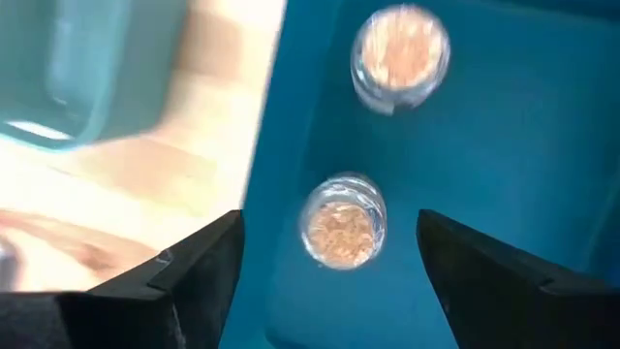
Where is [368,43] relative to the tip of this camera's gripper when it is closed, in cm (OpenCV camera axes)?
(1.4, -7.1, 1.7)

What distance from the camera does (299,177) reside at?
7.78 inches

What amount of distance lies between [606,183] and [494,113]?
6.7 centimetres

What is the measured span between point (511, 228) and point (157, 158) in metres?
0.225

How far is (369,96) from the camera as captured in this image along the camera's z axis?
0.146 metres

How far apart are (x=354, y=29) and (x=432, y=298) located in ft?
0.548

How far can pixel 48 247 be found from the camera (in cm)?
23.7

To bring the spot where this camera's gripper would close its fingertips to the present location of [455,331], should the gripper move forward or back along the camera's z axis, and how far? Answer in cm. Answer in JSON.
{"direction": "back", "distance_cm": 2.4}

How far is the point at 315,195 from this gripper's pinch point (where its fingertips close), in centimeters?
3.9

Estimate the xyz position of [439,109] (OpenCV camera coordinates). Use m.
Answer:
(0.075, -0.037, 0.180)

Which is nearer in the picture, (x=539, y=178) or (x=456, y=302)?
(x=456, y=302)

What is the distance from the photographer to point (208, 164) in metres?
0.209

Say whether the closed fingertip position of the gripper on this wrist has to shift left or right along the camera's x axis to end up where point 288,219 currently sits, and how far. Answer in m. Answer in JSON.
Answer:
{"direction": "left", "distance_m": 0.024}

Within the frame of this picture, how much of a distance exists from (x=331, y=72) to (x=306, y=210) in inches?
3.54

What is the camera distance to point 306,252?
0.663 feet

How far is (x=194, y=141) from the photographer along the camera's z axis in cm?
20.9

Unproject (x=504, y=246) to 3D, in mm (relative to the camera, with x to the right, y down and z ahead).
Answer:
(49, 18, 78)

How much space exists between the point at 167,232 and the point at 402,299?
0.534 feet

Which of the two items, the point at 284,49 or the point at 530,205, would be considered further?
the point at 530,205

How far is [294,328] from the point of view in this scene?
0.685 ft

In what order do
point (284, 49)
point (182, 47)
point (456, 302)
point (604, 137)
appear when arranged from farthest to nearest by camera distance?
point (182, 47) > point (604, 137) > point (284, 49) > point (456, 302)

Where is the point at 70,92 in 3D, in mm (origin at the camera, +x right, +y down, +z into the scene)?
(-165, -56, 216)

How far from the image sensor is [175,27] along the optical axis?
0.632 feet

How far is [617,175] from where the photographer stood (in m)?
0.164

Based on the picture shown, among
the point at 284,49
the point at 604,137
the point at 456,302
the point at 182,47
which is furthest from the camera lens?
the point at 182,47
